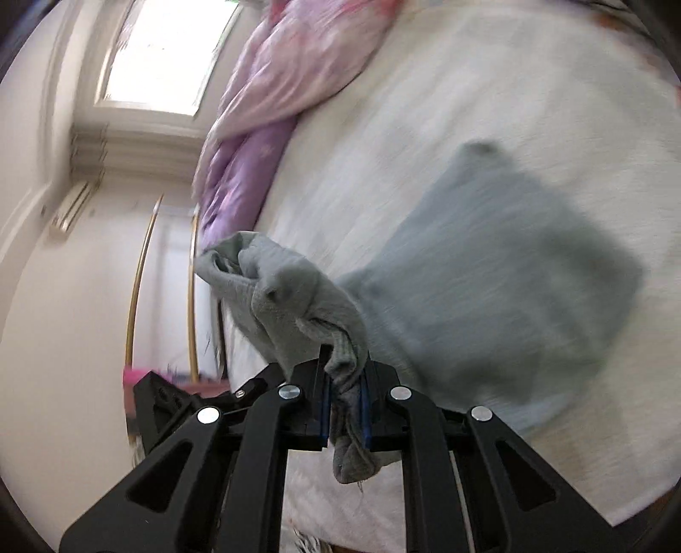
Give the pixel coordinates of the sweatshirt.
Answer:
(502, 272)

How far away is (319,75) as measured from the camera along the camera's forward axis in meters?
0.466

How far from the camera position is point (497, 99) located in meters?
0.212

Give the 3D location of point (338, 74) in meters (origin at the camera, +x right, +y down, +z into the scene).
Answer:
(-0.015, -0.443, 0.444)

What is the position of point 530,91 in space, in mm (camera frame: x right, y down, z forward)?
(204, -205, 177)

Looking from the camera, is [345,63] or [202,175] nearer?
[345,63]

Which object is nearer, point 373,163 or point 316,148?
point 373,163

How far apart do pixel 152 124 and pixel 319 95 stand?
9.561ft

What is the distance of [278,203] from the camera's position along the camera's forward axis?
69.9cm

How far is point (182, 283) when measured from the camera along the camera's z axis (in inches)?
82.59

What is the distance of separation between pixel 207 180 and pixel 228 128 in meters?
0.452

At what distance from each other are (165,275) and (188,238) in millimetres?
607

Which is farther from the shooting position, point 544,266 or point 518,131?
point 518,131

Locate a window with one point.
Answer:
(162, 51)

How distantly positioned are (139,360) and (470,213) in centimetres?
212.9

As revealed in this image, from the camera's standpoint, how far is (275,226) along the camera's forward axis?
2.300 feet

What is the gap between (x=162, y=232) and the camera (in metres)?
2.316

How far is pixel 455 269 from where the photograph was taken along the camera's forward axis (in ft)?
0.590

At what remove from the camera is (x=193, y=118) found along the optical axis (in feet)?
7.271
